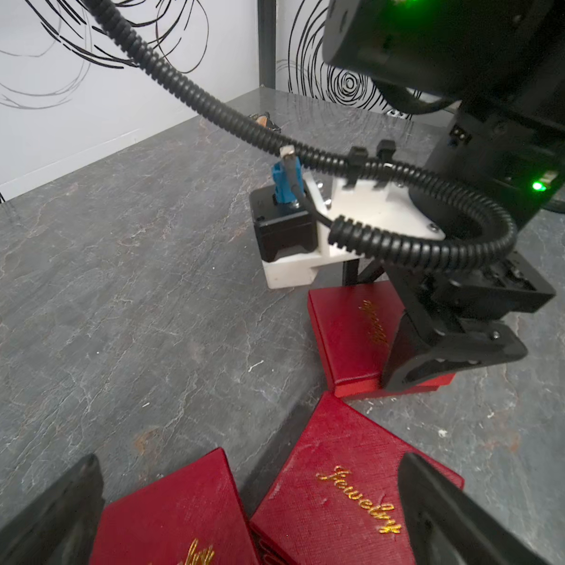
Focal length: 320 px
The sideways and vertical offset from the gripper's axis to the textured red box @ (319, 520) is 1 inch right and 3 inches down.
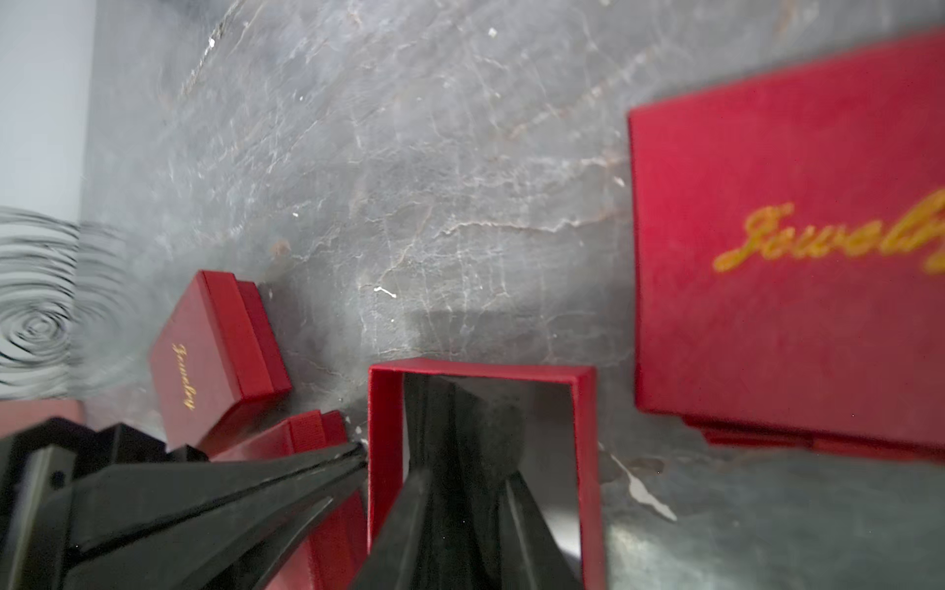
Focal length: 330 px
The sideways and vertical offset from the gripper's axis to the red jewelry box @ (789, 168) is 3 inches right and 3 inches up.
